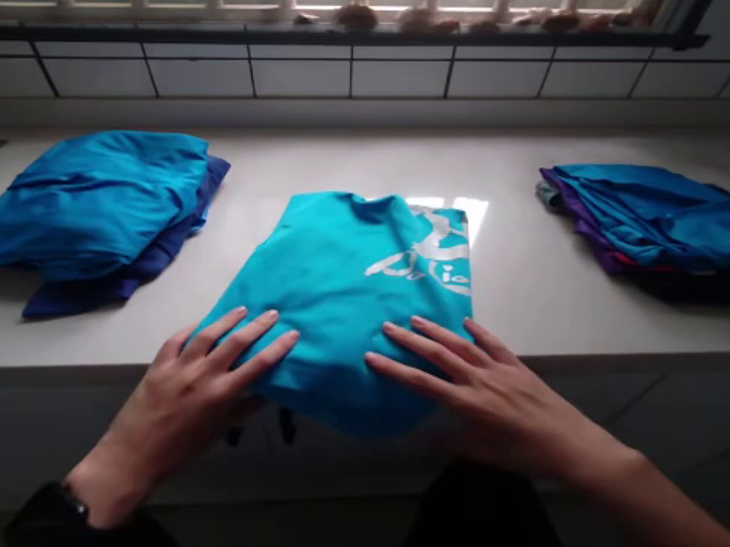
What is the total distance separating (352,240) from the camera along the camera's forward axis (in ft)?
1.537

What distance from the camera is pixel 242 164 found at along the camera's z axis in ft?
2.077

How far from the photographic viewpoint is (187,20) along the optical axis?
565mm

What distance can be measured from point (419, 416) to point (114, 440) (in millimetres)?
211

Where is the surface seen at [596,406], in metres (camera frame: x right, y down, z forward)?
(0.256, 0.189, 0.579)

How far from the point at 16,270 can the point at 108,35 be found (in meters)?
0.446

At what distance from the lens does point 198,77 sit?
0.638 meters

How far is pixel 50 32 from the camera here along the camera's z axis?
1.835 ft

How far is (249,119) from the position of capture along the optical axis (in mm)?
711

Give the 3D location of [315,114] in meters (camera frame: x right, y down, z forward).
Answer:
(-0.081, -0.342, 0.711)

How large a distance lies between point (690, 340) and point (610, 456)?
16.8cm

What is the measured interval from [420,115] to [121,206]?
1.676 ft

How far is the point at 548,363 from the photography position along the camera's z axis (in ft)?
1.383

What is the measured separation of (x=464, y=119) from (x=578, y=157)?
0.194m

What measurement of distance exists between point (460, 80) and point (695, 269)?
0.471 m

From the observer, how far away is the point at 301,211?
496mm

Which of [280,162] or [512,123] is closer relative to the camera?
[280,162]

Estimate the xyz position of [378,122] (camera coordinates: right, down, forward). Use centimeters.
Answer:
(2.1, -32.8, 72.6)

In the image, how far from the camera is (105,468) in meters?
0.325
